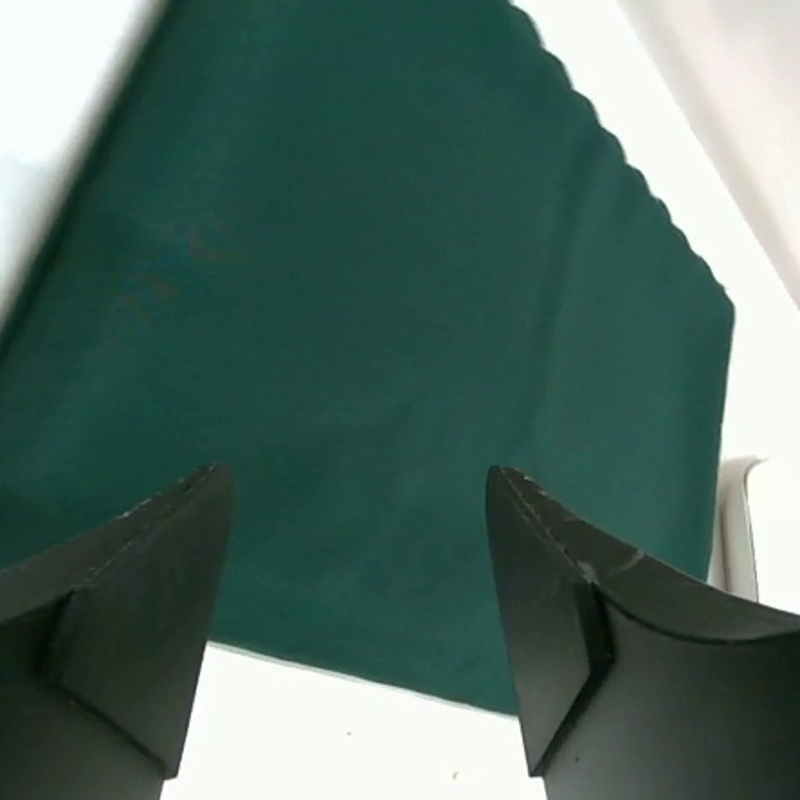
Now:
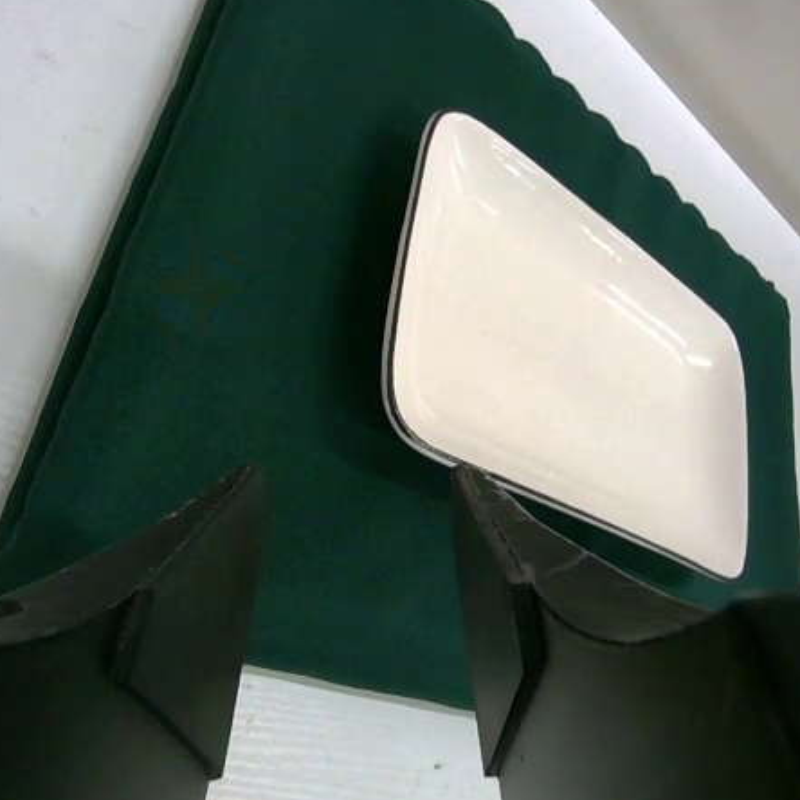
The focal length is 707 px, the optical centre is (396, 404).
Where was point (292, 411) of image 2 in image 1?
[244, 382]
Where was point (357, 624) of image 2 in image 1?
[287, 598]
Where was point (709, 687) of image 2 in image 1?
on the gripper
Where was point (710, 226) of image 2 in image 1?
[674, 223]
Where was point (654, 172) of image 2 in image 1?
[629, 163]
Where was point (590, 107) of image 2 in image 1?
[575, 87]
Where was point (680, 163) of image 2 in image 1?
[652, 153]
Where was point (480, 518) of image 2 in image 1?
on the gripper
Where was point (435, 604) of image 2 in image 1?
[364, 582]
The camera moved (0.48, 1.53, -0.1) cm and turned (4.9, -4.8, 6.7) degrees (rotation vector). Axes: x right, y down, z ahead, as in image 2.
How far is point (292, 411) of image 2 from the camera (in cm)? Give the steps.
Same point in image 1: (244, 382)
Lens distortion: small
Corrected for the turn = (244, 382) rotated by (-4.9, 4.8, -6.7) degrees = (307, 457)
Disparity in y = 457 - 411 = 46 px
Pixels from centre = 457 - 404 = 53 px
Depth = (focal length × move down - pixels from centre × move ahead) / disparity = (707 × 1.53 - 53 × (-0.1)) / 46 = (1081.71 - (-5.3)) / 46 = 1087.01 / 46 = 23.6 cm
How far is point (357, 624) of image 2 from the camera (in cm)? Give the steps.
Same point in image 1: (287, 598)
Lens distortion: small
Corrected for the turn = (287, 598) rotated by (-4.9, 4.8, -6.7) degrees = (372, 671)
Disparity in y = 671 - 624 = 47 px
Pixels from centre = 671 - 404 = 267 px
Depth = (focal length × move down - pixels from centre × move ahead) / disparity = (707 × 1.53 - 267 × (-0.1)) / 47 = (1081.71 - (-26.7)) / 47 = 1108.41 / 47 = 23.6 cm
